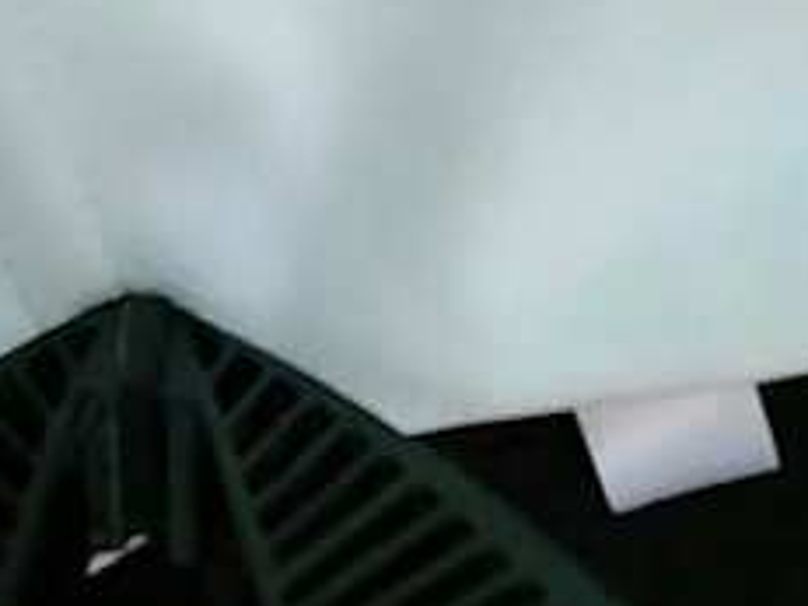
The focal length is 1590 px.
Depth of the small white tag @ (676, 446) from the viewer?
approximately 0.158 m

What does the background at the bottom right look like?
Plain and very dark, almost black

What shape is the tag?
Roughly rectangular

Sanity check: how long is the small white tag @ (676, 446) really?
approximately 0.017 m

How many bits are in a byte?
Eight bits

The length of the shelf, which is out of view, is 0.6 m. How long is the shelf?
The shelf is 0.6 m long.

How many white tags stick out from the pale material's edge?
One

